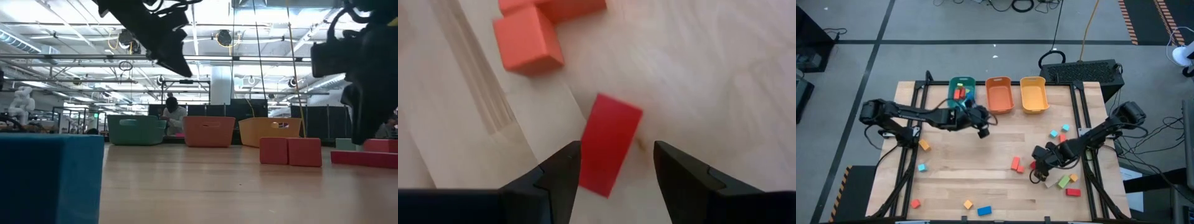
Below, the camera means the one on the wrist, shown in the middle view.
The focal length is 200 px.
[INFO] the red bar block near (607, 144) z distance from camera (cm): 12
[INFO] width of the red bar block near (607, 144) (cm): 3
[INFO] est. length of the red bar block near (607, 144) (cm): 6
